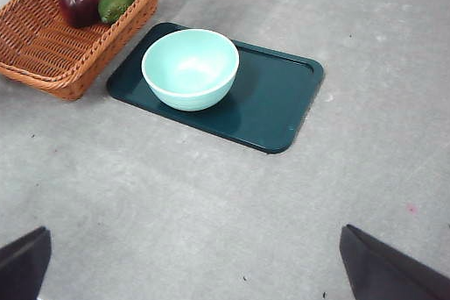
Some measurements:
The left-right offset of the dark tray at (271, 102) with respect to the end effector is 0.10 metres right.
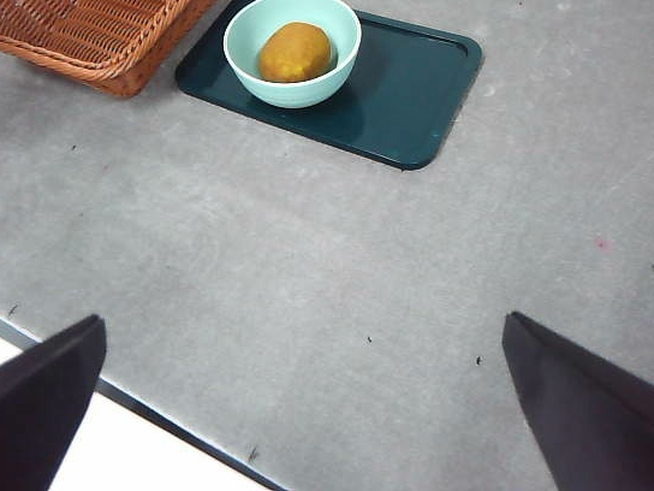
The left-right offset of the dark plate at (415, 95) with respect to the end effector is 0.10 metres right.
